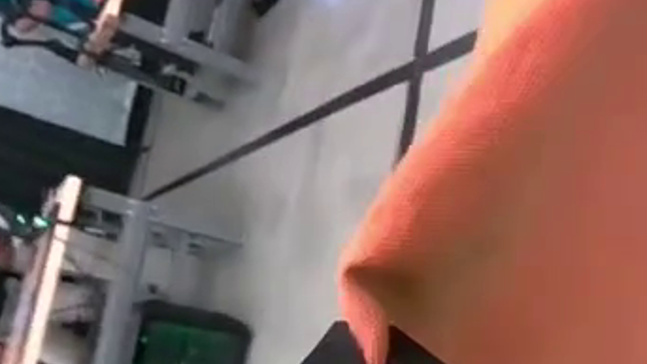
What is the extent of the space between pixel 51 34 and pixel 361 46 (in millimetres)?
1935

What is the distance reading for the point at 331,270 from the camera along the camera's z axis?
2.187 m

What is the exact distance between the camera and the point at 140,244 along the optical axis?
2714 mm

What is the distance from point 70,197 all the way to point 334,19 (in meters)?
1.400

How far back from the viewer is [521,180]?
0.120 metres

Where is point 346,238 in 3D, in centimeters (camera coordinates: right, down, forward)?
(8.0, 20.5, 217.9)

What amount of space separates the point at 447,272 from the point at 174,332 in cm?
247.3

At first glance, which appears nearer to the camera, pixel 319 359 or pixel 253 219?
pixel 319 359

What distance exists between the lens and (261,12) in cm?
375.1

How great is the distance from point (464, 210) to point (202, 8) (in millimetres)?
3447

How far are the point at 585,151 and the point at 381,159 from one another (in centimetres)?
202.2

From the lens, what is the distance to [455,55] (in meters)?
1.996

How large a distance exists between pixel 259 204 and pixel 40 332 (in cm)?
112.2

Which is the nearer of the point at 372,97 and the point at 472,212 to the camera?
the point at 472,212

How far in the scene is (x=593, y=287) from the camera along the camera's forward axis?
0.134 m

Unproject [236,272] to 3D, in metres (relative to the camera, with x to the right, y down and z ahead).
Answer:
(-0.417, 0.437, 2.903)

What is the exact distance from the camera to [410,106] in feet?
6.906

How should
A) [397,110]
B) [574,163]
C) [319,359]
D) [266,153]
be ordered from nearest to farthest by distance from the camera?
[319,359] < [574,163] < [397,110] < [266,153]

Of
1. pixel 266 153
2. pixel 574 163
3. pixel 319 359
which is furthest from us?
pixel 266 153

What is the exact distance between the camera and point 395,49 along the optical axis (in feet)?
7.599

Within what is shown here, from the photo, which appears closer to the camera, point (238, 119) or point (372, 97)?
point (372, 97)

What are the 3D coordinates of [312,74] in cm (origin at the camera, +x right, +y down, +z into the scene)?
(-5.3, -48.8, 288.4)

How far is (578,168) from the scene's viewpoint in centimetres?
12.9
